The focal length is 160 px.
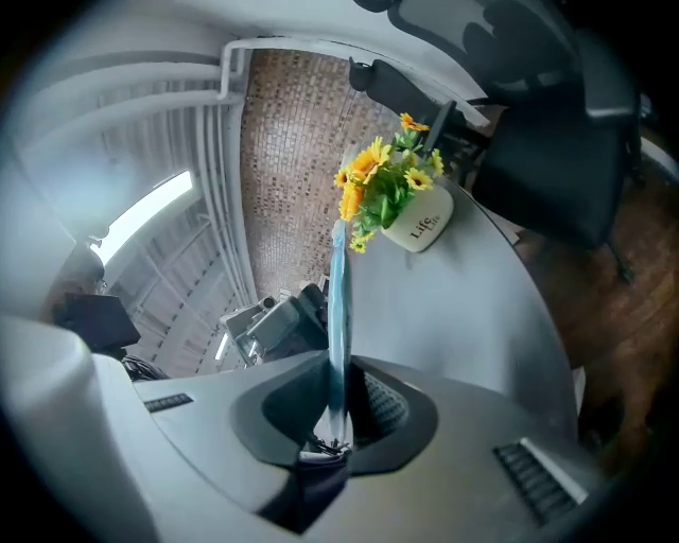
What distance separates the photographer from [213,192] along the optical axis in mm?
1670

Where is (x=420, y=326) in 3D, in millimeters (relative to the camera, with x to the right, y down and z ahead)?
(124, 84, 216)

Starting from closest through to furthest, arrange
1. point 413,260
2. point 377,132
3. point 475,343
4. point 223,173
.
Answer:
point 475,343 < point 413,260 < point 377,132 < point 223,173

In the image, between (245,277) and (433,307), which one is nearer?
(433,307)

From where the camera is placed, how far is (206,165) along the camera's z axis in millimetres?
1339

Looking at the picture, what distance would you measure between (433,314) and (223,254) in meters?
3.046

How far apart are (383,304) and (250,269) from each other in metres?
3.752

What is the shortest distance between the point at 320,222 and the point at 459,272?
2.273m

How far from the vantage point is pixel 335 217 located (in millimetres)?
2207

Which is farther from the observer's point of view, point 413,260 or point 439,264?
point 413,260

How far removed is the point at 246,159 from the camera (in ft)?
5.517

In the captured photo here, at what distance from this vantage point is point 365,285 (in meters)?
0.511

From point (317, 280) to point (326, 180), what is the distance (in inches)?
81.00

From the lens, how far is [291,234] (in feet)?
8.372

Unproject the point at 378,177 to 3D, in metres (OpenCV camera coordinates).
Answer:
(0.052, -0.118, 0.185)

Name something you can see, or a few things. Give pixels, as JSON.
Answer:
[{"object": "pouch", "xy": [337, 309]}]

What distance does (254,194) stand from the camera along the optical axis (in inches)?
81.08

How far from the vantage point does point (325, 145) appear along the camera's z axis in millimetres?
1517
